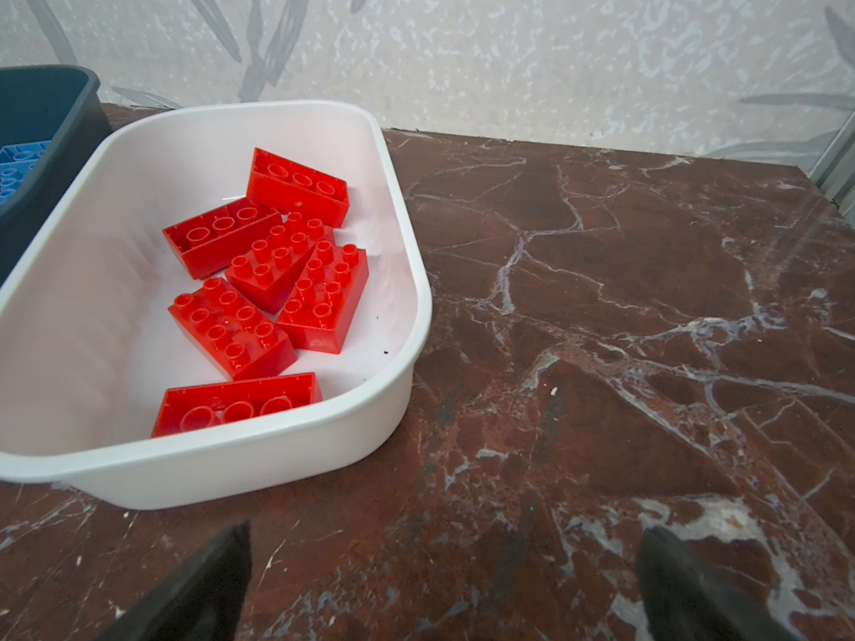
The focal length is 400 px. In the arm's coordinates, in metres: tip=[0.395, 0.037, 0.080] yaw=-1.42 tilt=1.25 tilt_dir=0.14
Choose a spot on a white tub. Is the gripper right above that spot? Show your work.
White tub: pixel (76, 351)
Going straight down, the gripper lands at: (428, 612)
Error right in the image ≈ -0.155 m
Error up in the image ≈ 0.083 m
Image right, in the arm's axes = (cos(yaw), sin(yaw)) = (cos(-1.42), sin(-1.42)) = (0.150, -0.989)
Image up, in the arm's axes = (-sin(yaw), cos(yaw)) = (0.989, 0.150)
Move = error right × image right + error up × image up = -0.155 × (0.150, -0.989) + 0.083 × (0.989, 0.150) = (0.059, 0.166) m
Goal = tip + move = (0.395, 0.037) + (0.059, 0.166) = (0.454, 0.203) m
Length of the move = √(0.059² + 0.166²) = 0.176 m
Lined up (within 0.02 m)? 0.176 ≥ 0.02, so no
